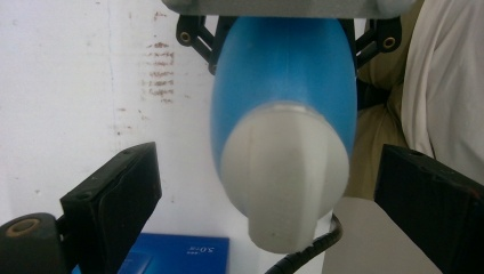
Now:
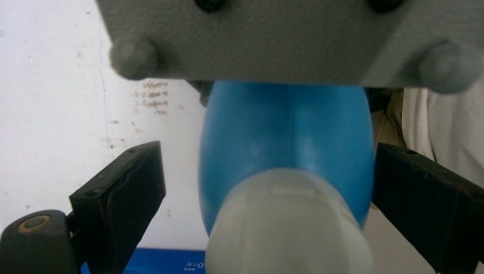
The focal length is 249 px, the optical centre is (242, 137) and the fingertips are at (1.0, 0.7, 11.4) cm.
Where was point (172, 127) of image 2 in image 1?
[178, 114]
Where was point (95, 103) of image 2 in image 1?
[103, 91]
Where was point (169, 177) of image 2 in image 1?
[174, 165]
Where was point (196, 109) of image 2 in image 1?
[201, 97]
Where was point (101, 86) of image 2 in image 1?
[109, 74]
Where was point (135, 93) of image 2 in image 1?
[142, 81]
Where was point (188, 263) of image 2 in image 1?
[192, 247]
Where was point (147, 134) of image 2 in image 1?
[153, 121]
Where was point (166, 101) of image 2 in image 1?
[171, 89]
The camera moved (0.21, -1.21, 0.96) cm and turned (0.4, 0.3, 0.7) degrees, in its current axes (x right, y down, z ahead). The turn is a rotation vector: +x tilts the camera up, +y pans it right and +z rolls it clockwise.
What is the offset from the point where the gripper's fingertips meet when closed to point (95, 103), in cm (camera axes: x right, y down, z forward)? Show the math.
Match in image 1: (103, 91)
Lens distortion: small
Without the rotation = (103, 91) rotated by (-0.4, -0.3, -0.7) degrees = (101, 94)
Disparity in y = 94 - 103 = -9 px, too small to triangulate
Depth: about 29.9 cm
Right of the camera = (x - centre x) * depth / focal length = (95 - 242) * 29.9 / 249 = -17.7 cm
Down from the camera = (y - centre y) * depth / focal length = (103 - 137) * 29.9 / 249 = -4.1 cm
Offset = (right, down, depth) - fingertips = (-17.7, -4.1, 29.9) - (1.0, 0.7, 11.4) = (-18.7, -4.8, 18.5) cm
If I closed now, would that point be between the fingertips? no
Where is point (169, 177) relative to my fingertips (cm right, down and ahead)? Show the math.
Match in image 1: (174, 165)
Lens distortion: small
Without the rotation = (174, 165) rotated by (-0.4, -0.3, -0.7) degrees = (173, 168)
Disparity in y = 168 - 177 = -9 px, too small to triangulate
Depth: about 31.9 cm
Right of the camera = (x - centre x) * depth / focal length = (169 - 242) * 31.9 / 249 = -9.4 cm
Down from the camera = (y - centre y) * depth / focal length = (177 - 137) * 31.9 / 249 = 5.1 cm
Offset = (right, down, depth) - fingertips = (-9.4, 5.1, 31.9) - (1.0, 0.7, 11.4) = (-10.4, 4.4, 20.5) cm
If I closed now, would that point be between the fingertips? no
